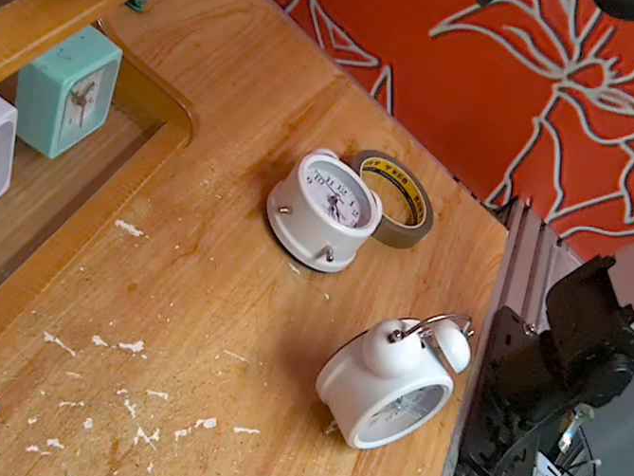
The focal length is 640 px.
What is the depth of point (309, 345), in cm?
48.7
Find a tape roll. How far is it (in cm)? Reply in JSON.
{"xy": [401, 229], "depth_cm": 59.7}
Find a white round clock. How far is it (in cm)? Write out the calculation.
Position in the image: (325, 210)
Opposite edges: (287, 176), (358, 247)
Apparent size = √((358 - 287)² + (247 - 176)²) = 100 px
True size ≈ 7.6 cm
Distance from the camera = focal length × true size / apparent size = 640 × 7.6 / 100 = 48.6 cm
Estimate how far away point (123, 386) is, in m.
0.384
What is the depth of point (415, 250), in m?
0.625
